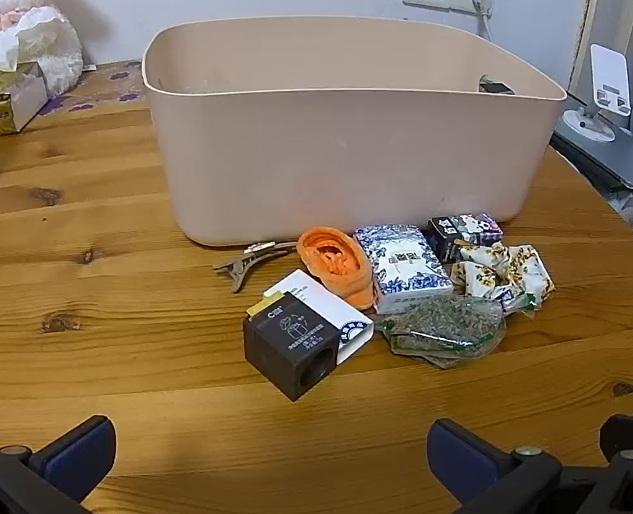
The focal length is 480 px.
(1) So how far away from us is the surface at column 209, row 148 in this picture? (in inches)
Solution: Around 10.3 in.
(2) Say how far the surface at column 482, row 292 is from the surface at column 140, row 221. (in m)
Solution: Around 0.249 m.
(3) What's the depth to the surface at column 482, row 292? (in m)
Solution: Around 0.283 m.
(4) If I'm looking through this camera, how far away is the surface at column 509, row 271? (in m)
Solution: Around 0.303 m.
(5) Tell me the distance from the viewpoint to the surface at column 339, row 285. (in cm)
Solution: Around 27.2 cm.
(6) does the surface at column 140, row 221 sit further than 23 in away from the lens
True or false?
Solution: False.
